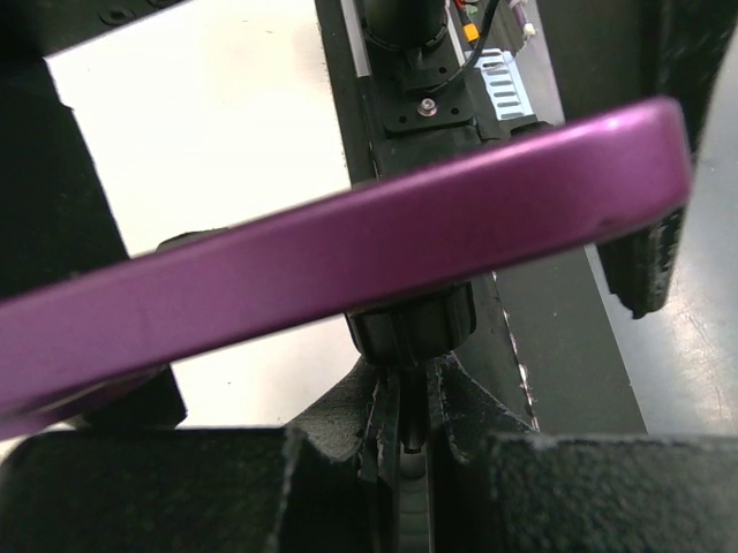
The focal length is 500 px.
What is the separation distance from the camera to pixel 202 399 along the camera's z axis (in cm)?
31.2

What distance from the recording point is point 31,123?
8.6cm

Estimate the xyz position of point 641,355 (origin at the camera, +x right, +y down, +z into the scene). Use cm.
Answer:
(17.6, 5.1, 30.5)

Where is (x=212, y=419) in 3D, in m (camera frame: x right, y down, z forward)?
(-0.092, 0.086, 0.307)

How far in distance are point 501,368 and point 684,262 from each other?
0.154m

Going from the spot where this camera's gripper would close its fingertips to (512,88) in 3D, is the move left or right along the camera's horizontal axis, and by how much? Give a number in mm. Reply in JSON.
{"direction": "right", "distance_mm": 99}

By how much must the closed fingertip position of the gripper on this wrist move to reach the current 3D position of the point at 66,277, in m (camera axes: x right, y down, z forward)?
(-0.062, -0.020, -0.064)

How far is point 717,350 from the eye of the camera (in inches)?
11.90

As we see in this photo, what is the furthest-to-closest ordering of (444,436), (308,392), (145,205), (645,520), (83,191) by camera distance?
1. (145,205)
2. (308,392)
3. (83,191)
4. (444,436)
5. (645,520)

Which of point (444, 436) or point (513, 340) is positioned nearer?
point (444, 436)

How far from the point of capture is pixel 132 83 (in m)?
0.402

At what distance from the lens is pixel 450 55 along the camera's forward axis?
1.265ft

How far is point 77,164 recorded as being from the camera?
93 mm

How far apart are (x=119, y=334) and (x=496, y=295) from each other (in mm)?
297

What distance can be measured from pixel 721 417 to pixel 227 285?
0.347 m

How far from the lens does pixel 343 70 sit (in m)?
0.398

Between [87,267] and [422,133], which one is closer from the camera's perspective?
[87,267]

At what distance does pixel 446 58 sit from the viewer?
385mm

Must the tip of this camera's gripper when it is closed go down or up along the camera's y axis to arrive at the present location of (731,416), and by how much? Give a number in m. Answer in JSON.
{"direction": "down", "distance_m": 0.067}

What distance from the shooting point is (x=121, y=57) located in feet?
1.352

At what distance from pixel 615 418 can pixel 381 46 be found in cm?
31.9

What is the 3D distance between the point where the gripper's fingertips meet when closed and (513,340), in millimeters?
183

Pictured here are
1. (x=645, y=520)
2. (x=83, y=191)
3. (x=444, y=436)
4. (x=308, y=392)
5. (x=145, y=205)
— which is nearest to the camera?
(x=645, y=520)

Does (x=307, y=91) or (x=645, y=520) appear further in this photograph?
(x=307, y=91)

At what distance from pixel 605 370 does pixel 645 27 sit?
299 millimetres

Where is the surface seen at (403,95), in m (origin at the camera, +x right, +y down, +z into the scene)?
(0.027, -0.137, 0.378)

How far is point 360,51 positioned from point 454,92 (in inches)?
3.42
